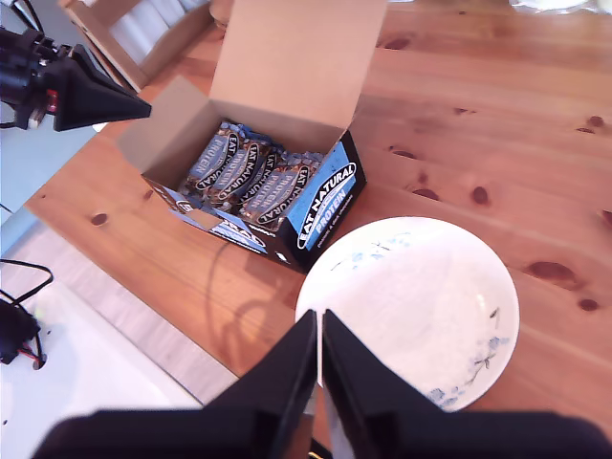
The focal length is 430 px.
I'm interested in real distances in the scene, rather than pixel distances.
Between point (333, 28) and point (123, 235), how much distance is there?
404 mm

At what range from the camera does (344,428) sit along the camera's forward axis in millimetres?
91

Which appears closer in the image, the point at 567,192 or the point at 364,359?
the point at 364,359

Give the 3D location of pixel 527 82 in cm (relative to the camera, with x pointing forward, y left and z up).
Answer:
(53.6, -26.5, 18.4)

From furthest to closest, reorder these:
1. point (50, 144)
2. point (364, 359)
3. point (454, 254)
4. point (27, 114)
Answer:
point (50, 144)
point (454, 254)
point (27, 114)
point (364, 359)

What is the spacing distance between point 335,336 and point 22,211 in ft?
8.134

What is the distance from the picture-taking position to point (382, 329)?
0.409 meters

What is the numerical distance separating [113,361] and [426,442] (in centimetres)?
51.4

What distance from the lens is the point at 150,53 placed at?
878mm

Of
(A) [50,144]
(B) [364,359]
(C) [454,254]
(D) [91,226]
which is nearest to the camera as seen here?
(B) [364,359]

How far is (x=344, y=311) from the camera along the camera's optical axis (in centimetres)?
42.9

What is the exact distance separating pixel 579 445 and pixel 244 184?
0.525 m

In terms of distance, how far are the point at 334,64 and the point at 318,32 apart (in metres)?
0.047

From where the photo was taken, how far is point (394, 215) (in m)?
0.488

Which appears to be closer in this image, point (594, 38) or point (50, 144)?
point (594, 38)

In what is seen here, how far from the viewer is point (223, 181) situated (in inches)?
22.08

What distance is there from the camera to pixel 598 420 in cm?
32.1

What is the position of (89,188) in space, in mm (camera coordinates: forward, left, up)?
(729, 374, 72)

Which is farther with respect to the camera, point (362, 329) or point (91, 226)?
point (91, 226)

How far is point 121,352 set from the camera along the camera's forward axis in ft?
1.625

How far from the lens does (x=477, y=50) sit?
0.600 metres

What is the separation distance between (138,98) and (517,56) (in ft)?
1.544

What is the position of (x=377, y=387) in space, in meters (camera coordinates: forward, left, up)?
(0.085, -0.013, -0.031)
